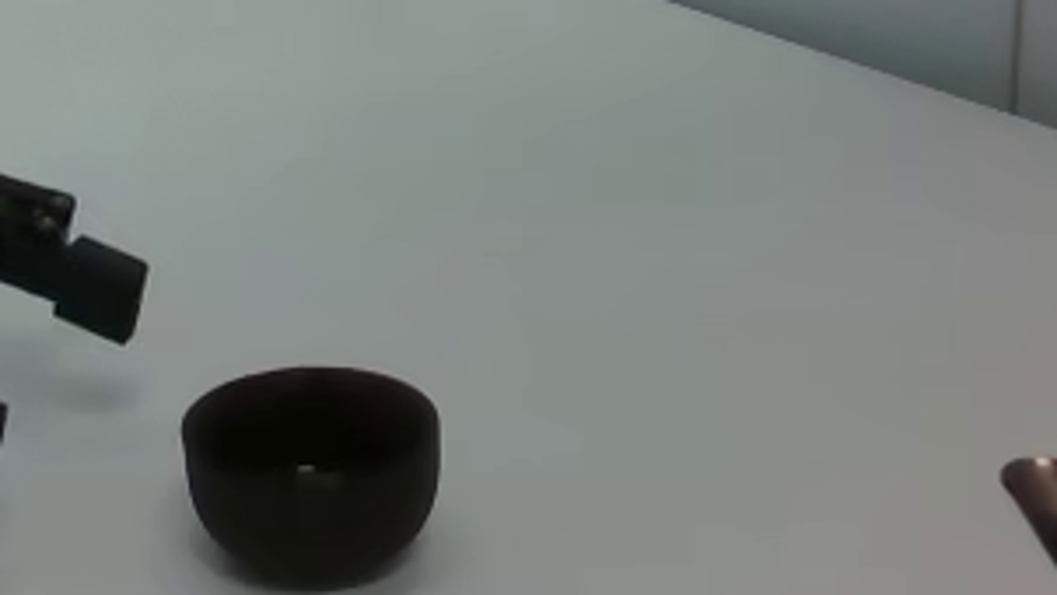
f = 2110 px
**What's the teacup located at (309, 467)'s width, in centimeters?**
around 4.8 cm

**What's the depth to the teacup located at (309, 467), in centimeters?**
around 43.1 cm

